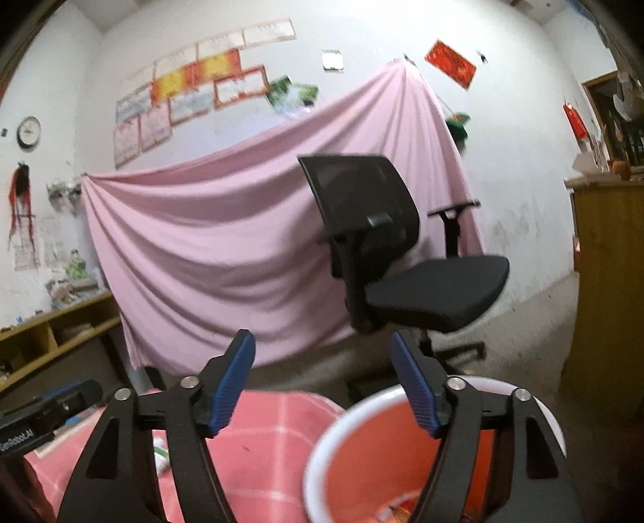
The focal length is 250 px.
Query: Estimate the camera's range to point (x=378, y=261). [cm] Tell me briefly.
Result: Point (x=378, y=261) sits about 92.0 cm away.
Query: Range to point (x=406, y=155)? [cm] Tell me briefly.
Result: I'd say 98.3 cm.
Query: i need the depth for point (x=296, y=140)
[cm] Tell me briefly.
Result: Roughly 96.5 cm from the viewpoint.
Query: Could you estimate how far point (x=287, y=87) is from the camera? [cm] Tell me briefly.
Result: Roughly 95.3 cm.
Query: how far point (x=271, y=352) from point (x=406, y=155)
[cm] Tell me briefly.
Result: roughly 105.9 cm
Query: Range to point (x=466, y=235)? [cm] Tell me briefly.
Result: Roughly 100.0 cm.
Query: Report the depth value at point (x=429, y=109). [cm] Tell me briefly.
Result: About 94.8 cm from the camera.
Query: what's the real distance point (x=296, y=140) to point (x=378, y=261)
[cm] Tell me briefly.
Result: It's about 62.0 cm.
